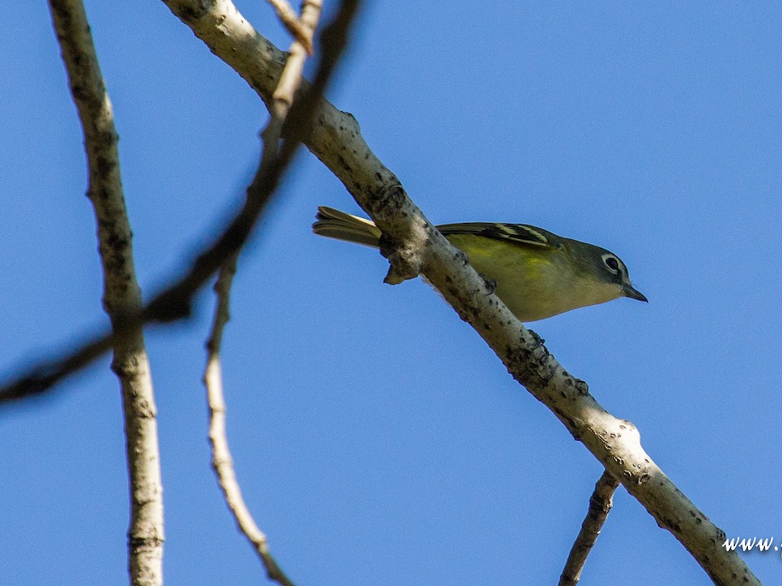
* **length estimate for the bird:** 12.8 centimetres
